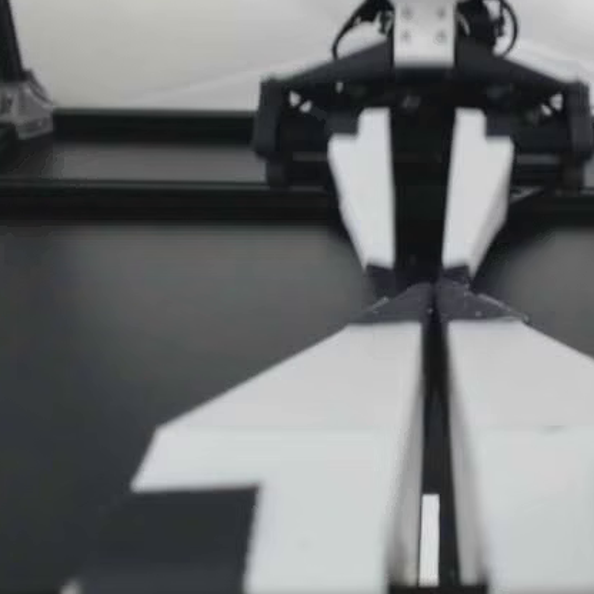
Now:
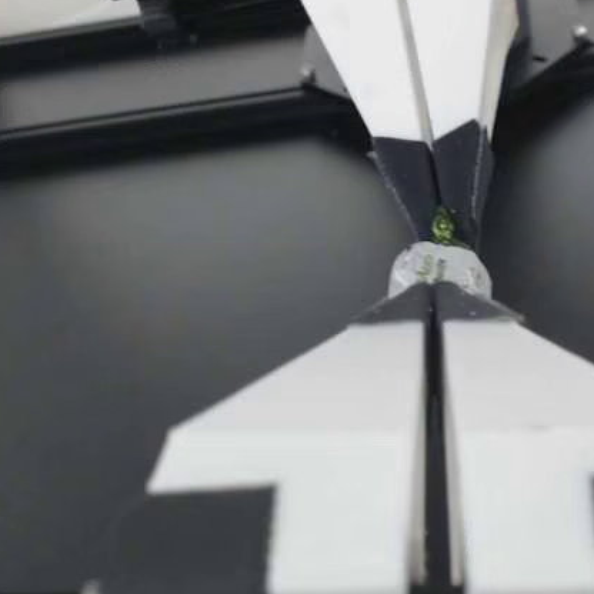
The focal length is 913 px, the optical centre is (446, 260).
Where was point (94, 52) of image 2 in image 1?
[146, 132]
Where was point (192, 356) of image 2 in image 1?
[211, 369]
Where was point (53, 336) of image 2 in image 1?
[97, 340]
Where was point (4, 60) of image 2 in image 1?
[65, 127]
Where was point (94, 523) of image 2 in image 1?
[123, 476]
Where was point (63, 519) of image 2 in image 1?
[98, 470]
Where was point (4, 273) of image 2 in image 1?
[58, 289]
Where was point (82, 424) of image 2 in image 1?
[117, 406]
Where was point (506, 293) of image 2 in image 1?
hidden
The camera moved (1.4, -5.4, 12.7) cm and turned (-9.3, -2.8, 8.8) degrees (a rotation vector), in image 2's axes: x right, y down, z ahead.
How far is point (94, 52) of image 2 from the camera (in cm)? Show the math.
In image 1: (146, 132)
Lens distortion: small
With the camera's turn undone = (146, 132) rotated by (9.3, 2.8, -8.8) degrees = (158, 26)
Parallax in x = 158 - 94 = 64 px
Pixels from centre = 158 - 446 = -288 px
Depth = (focal length * move right - pixels from centre * move ahead) / parallax = (913 * 1.4 - (-288) * 12.7) / 64 = (1278.2 - (-3657.6)) / 64 = 4935.8 / 64 = 77.1 cm
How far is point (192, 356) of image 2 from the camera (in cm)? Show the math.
In image 1: (211, 369)
Lens distortion: small
With the camera's turn undone = (211, 369) rotated by (9.3, 2.8, -8.8) degrees = (268, 251)
Parallax in y = 251 - 356 = -105 px
Pixels from centre = 251 - 260 = -9 px
Depth = (focal length * move down - pixels from centre * move ahead) / parallax = (913 * (-5.4) - (-9) * 12.7) / (-105) = (-4930.2 - (-114.3)) / (-105) = -4815.9 / (-105) = 45.9 cm
